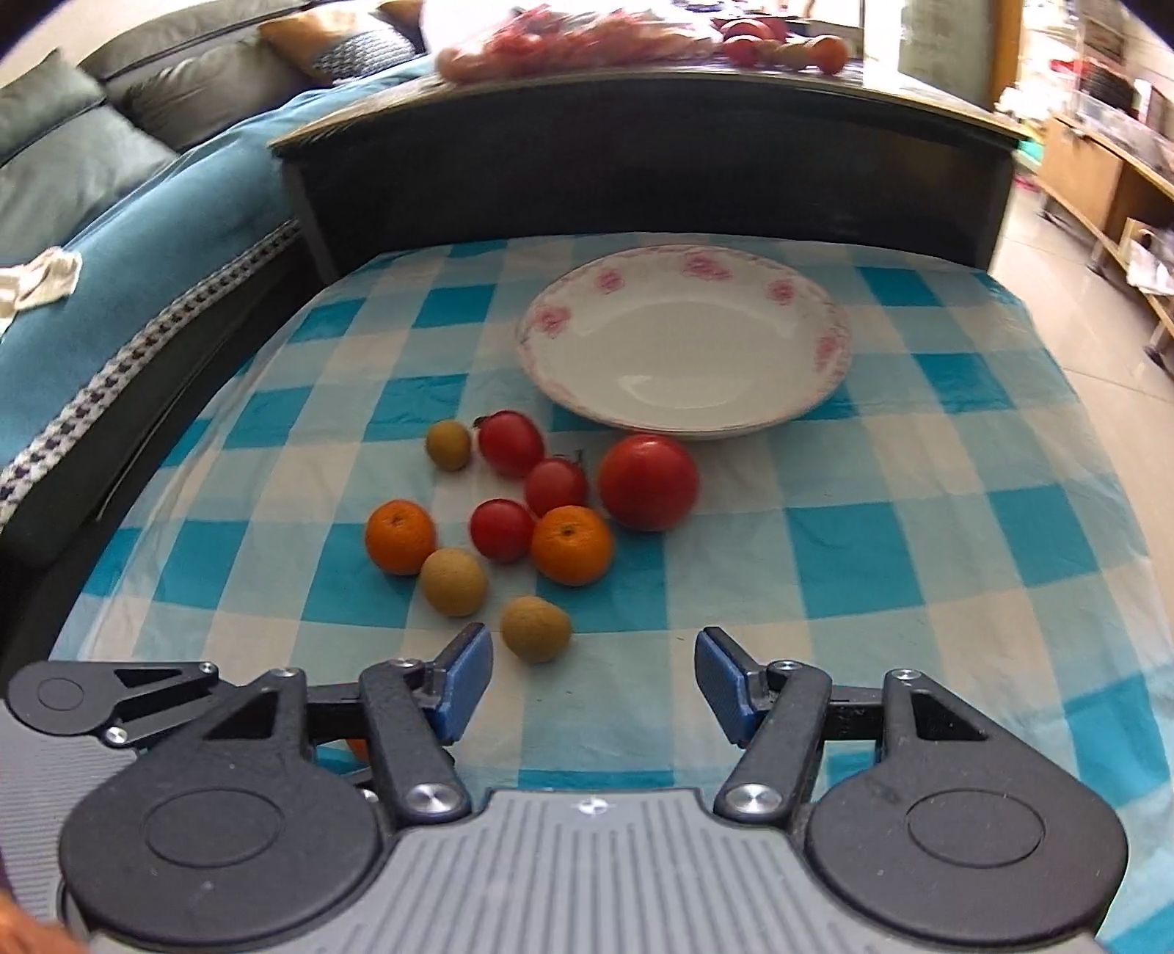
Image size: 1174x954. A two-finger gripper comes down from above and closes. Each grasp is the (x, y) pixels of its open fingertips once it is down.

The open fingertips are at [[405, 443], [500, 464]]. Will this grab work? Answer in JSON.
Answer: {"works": false, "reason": "blocked"}

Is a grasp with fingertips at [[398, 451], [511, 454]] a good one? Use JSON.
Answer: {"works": false, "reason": "blocked"}

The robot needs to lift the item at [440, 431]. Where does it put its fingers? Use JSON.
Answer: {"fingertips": [[447, 500], [454, 412]]}

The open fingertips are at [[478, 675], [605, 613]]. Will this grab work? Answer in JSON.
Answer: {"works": true}

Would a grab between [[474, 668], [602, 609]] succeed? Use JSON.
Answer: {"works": true}

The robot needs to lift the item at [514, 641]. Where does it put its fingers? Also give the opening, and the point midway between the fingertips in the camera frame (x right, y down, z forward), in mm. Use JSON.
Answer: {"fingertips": [[495, 616], [586, 658]], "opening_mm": 42, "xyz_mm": [-20, 49, 211]}

